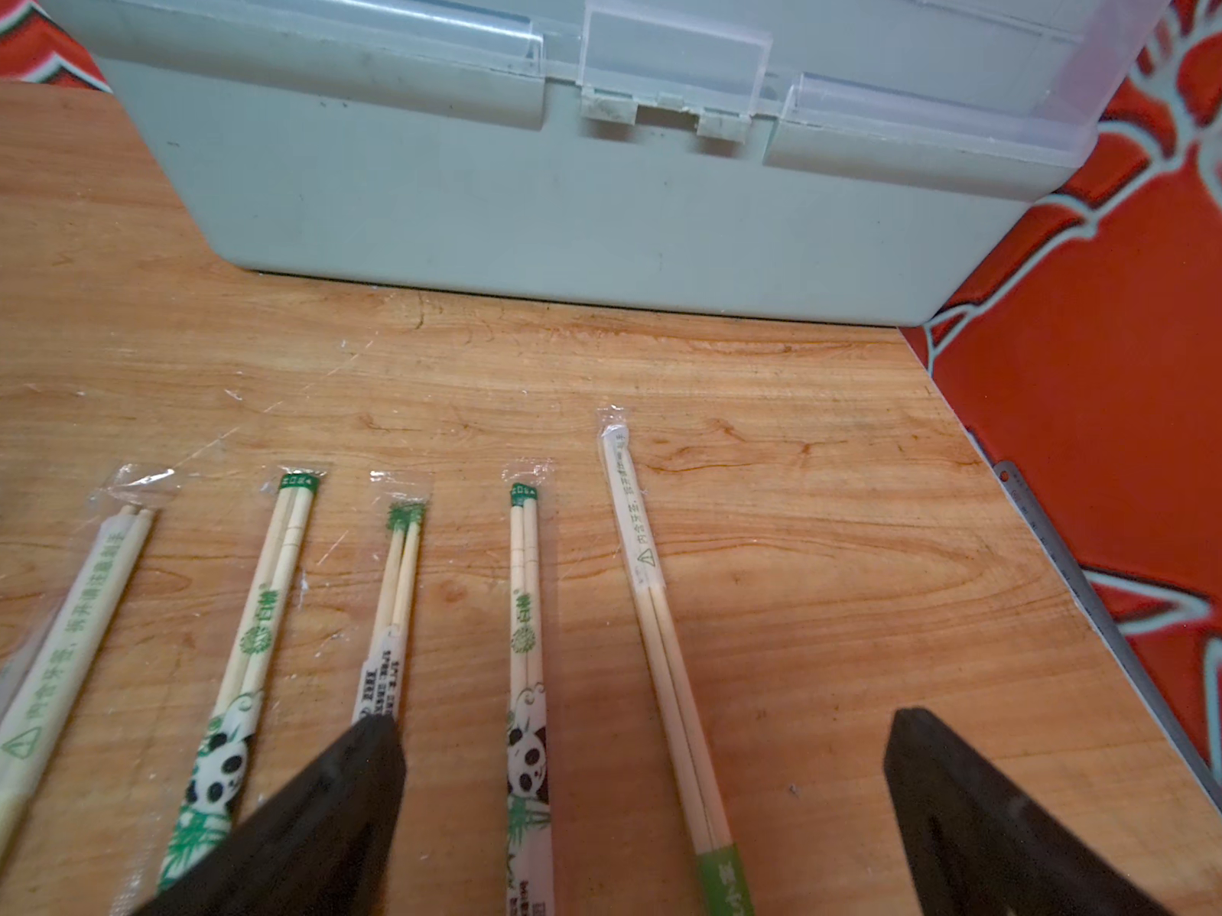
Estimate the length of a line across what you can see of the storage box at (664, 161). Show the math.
True span: about 39.9 cm
Endpoints: (158, 161), (1083, 161)
Span in the image = 1083 - 158 = 925 px
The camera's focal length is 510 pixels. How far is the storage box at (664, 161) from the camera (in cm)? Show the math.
Distance = focal length * true span / span in the image = 510 * 39.9 / 925 = 22.0 cm
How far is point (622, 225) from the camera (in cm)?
24.1
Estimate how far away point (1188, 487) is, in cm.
24.2
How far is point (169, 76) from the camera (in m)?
0.181
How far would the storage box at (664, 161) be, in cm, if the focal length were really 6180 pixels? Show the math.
Distance = focal length * true span / span in the image = 6180 * 39.9 / 925 = 266.6 cm
